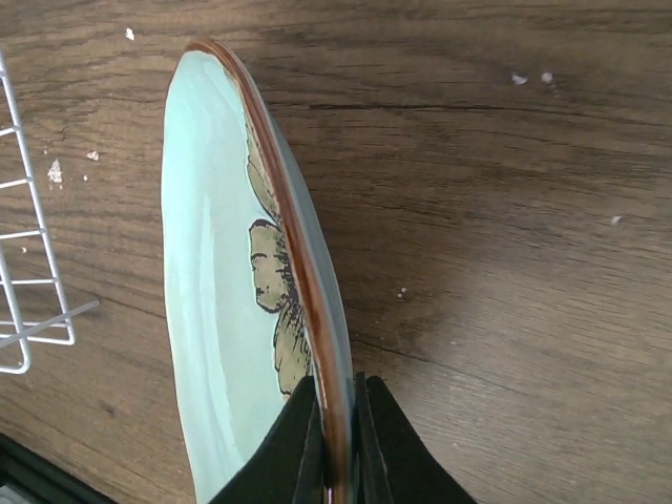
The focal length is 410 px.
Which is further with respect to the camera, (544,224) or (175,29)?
(175,29)

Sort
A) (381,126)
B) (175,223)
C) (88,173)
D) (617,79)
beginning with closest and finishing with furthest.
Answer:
(617,79) < (381,126) < (175,223) < (88,173)

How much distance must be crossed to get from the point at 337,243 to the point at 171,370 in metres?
0.147

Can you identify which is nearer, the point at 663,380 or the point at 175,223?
the point at 663,380

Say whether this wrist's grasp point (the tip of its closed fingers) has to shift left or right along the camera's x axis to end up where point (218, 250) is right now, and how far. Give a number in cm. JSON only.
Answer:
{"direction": "left", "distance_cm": 4.8}

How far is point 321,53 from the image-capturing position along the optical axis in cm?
16.7

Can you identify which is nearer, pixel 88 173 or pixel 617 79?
pixel 617 79

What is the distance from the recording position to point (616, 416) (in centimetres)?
14.7

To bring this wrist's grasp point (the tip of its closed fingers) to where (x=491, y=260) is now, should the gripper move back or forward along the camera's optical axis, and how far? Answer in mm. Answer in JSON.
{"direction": "forward", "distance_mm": 60}

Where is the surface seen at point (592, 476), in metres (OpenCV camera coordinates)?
(0.099, 0.086, 0.156)

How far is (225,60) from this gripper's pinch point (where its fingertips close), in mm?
85

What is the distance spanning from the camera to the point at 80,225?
26.3 cm

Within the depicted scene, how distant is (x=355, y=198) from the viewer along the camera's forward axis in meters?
0.174

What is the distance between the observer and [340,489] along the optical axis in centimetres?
7.0

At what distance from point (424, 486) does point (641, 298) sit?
0.125 m

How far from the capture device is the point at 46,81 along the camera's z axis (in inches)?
9.74

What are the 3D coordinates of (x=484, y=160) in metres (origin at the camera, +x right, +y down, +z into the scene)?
(0.055, -0.033, 0.148)

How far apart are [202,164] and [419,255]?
0.093 m

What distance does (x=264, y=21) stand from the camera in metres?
0.175

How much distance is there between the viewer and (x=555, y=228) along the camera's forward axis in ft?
0.469

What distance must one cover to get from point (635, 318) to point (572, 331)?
2.0 centimetres

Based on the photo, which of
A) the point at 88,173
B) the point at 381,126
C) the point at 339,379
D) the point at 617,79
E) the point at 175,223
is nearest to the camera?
the point at 339,379

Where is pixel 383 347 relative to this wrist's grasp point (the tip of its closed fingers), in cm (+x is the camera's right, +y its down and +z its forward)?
(2.1, 0.8, 8.9)

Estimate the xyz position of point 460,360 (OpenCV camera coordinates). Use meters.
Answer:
(0.052, 0.045, 0.169)

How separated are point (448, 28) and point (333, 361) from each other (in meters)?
0.129

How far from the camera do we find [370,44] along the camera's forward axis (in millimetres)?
157

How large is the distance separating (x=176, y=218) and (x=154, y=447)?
188 mm
